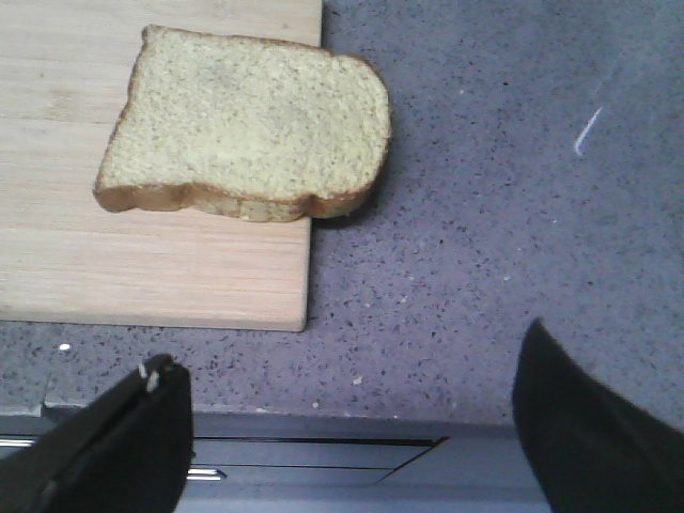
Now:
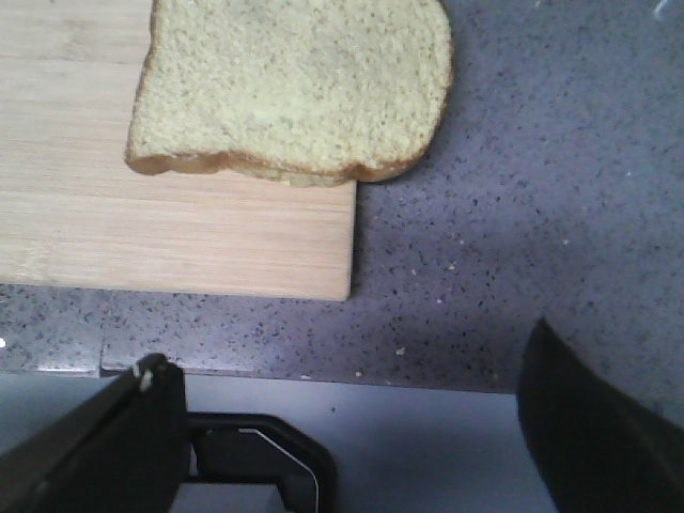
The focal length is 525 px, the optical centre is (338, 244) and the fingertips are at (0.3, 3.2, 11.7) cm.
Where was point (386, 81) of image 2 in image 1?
[335, 132]
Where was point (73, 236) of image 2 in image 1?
[33, 265]
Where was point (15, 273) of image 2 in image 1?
out of view
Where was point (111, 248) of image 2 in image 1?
[70, 276]
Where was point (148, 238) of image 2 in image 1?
[107, 267]
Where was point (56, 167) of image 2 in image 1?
[25, 205]
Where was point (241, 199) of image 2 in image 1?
[201, 232]
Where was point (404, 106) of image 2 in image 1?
[351, 151]
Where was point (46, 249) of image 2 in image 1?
[4, 277]
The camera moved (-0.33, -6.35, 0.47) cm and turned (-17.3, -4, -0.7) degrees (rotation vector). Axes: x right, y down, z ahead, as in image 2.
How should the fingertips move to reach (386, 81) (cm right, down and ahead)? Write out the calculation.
Match in image 1: (335, 132)
Lens distortion: small
Without the rotation = (335, 132) rotated by (17.3, 4, 0.7) degrees = (376, -51)
Shift in y = -51 - 81 = -132 px
Pixels from centre = -51 - 244 = -295 px
Depth = (focal length * move down - pixels from centre * move ahead) / shift = (525 * (-6.35) - (-295) * 0.47) / (-132) = (-3333.75 - (-138.65)) / (-132) = -3195.1 / (-132) = 24.2 cm
Right of the camera = (x - centre x) * depth / focal length = (386 - 338) * 24.2 / 525 = 2.2 cm
Down from the camera = (y - centre y) * depth / focal length = (81 - 244) * 24.2 / 525 = -7.5 cm
Offset = (right, down, depth) - fingertips = (2.2, -7.5, 24.2) - (0.3, 3.2, 11.7) = (1.9, -10.7, 12.5) cm
Between the fingers? no
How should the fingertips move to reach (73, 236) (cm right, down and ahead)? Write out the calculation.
Match in image 1: (33, 265)
Lens distortion: small
Without the rotation = (33, 265) rotated by (17.3, 4, 0.7) degrees = (72, 102)
Shift in y = 102 - 236 = -134 px
Pixels from centre = 102 - 244 = -142 px
Depth = (focal length * move down - pixels from centre * move ahead) / shift = (525 * (-6.35) - (-142) * 0.47) / (-134) = (-3333.75 - (-66.74)) / (-134) = -3267.01 / (-134) = 24.4 cm
Right of the camera = (x - centre x) * depth / focal length = (73 - 338) * 24.4 / 525 = -12.3 cm
Down from the camera = (y - centre y) * depth / focal length = (236 - 244) * 24.4 / 525 = -0.4 cm
Offset = (right, down, depth) - fingertips = (-12.3, -0.4, 24.4) - (0.3, 3.2, 11.7) = (-12.6, -3.6, 12.7) cm
Between the fingers? no
